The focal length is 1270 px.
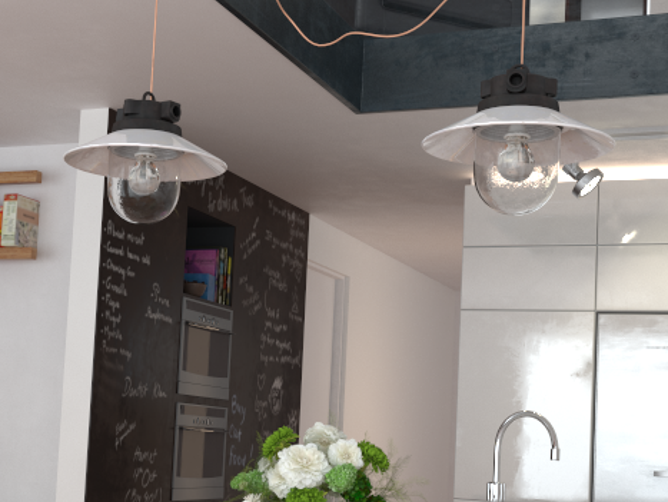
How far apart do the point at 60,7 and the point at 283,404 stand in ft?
11.7

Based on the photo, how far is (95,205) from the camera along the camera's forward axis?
5312 mm

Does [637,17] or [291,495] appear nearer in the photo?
[291,495]

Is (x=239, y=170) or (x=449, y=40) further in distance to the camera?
(x=239, y=170)

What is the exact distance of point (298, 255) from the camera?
24.5ft

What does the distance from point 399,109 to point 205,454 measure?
2047 millimetres

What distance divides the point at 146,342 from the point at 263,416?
4.81 feet

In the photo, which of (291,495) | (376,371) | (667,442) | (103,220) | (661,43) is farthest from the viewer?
(376,371)

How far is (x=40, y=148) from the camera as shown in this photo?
6.09 meters

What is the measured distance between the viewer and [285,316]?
7.26 m

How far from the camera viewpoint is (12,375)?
19.5ft

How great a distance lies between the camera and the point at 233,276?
658 centimetres

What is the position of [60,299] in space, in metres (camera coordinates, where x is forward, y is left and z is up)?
(5.92, 1.29, -0.23)

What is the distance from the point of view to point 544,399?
609 centimetres

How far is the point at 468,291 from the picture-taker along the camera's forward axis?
6.29 metres

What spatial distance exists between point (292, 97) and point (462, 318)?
168 centimetres

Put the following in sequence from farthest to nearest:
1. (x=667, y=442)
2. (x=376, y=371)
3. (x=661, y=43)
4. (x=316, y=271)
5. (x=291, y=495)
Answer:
(x=376, y=371) > (x=316, y=271) > (x=667, y=442) > (x=661, y=43) > (x=291, y=495)

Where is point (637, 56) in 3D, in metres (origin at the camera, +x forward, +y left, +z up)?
(4.97, -1.13, 0.72)

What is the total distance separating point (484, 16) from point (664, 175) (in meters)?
1.62

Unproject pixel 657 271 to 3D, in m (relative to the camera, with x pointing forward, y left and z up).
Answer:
(6.02, -1.47, -0.10)

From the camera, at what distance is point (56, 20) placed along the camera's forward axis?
4256mm

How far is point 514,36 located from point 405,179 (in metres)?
1.58

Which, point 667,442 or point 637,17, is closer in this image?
point 637,17
